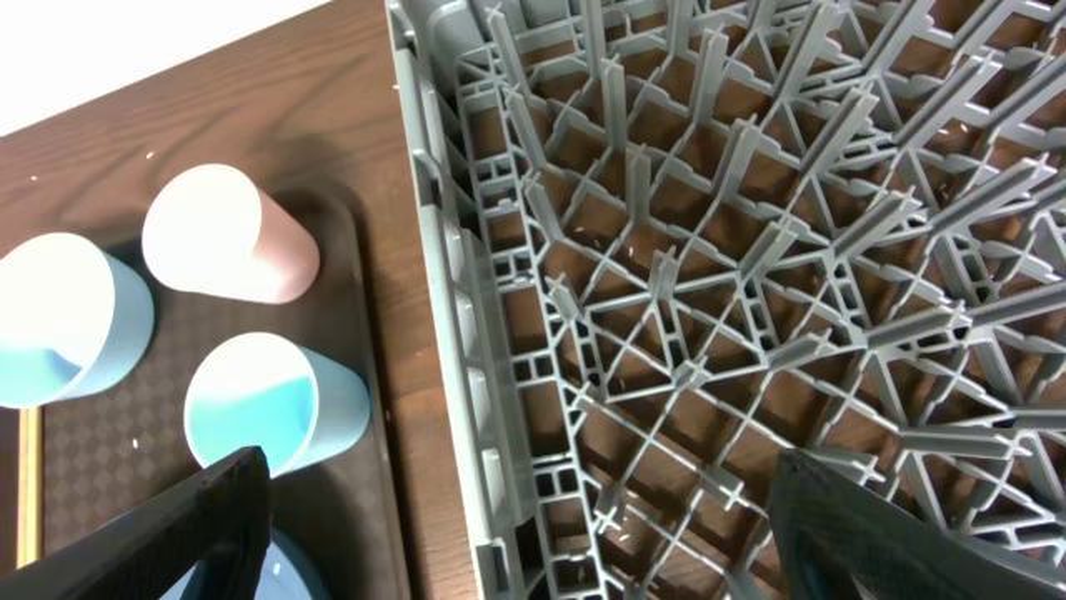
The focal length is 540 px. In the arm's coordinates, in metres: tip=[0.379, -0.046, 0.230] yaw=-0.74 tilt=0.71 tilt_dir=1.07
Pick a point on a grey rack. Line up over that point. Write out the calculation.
Grey rack: at (850, 284)
Going straight down, the gripper lands at: (607, 457)
Error right in the picture: about 0.137 m
Error up in the picture: about 0.094 m
Picture right, in the arm's axes = (cos(yaw), sin(yaw)) = (cos(-0.74), sin(-0.74)) = (0.738, -0.674)
Picture up, in the arm's axes = (-sin(yaw), cos(yaw)) = (0.674, 0.738)
Move = error right * picture right + error up * picture up = 0.137 * (0.738, -0.674) + 0.094 * (0.674, 0.738) = (0.164, -0.023) m
Goal = tip + move = (0.379, -0.046) + (0.164, -0.023) = (0.543, -0.069) m
Length of the move = sqrt(0.164^2 + (-0.023)^2) = 0.166 m
Lined up before moving (within 0.02 m)? 0.166 >= 0.02, so no
